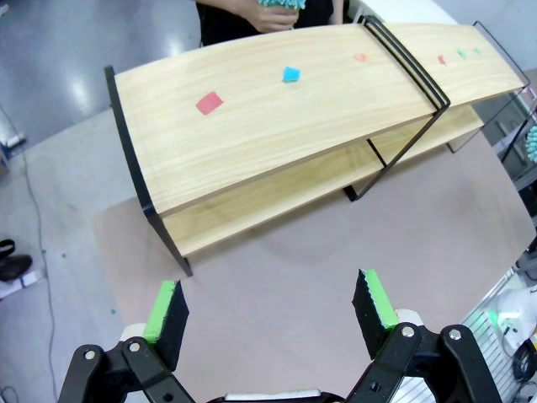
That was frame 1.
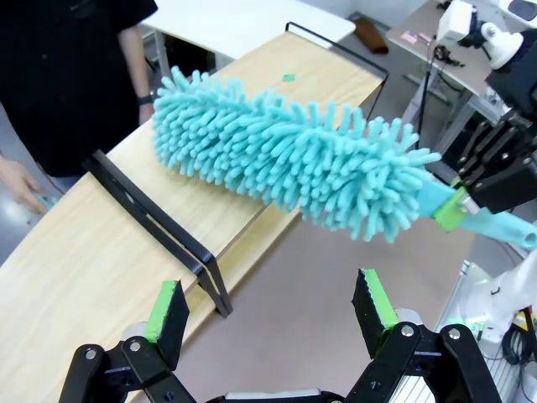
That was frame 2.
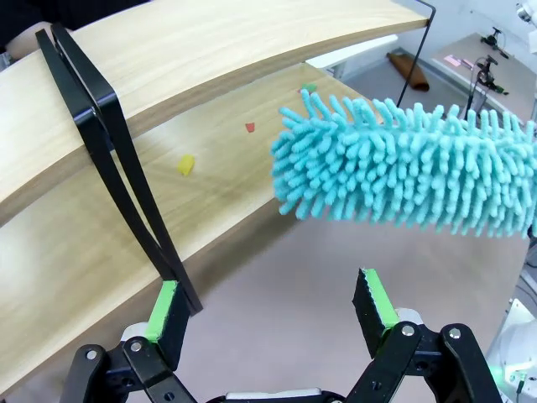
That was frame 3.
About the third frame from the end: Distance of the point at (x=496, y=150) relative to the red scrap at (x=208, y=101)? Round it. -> roughly 203cm
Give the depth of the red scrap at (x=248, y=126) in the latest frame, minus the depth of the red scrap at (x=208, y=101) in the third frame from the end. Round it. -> 9cm
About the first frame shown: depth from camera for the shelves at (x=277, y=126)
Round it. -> roughly 33cm
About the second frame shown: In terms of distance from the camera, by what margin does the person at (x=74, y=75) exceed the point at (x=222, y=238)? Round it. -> roughly 18cm
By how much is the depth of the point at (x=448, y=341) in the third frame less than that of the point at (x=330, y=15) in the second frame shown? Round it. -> 110cm
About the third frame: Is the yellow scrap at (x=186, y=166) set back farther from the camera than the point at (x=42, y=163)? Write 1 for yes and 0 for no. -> 1
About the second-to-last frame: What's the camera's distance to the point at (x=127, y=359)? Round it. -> roughly 8cm
